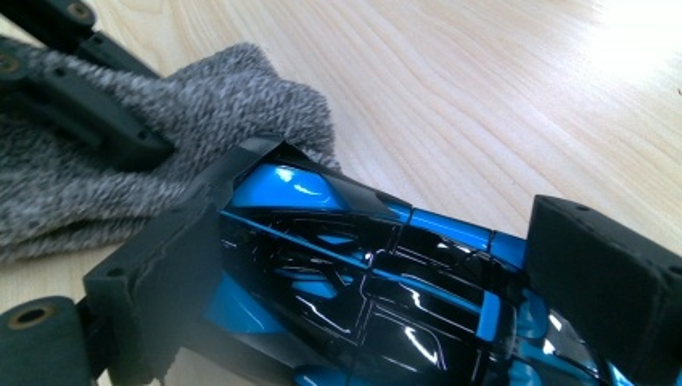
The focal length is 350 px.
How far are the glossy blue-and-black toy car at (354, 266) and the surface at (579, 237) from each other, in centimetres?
approximately 4.7 cm

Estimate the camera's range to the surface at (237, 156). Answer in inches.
approximately 4.2 in

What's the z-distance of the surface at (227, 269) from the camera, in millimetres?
approximately 86 mm

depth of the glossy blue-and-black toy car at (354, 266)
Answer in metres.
approximately 0.082 m

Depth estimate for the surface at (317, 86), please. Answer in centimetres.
approximately 17.4 cm

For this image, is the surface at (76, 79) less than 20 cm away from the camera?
yes

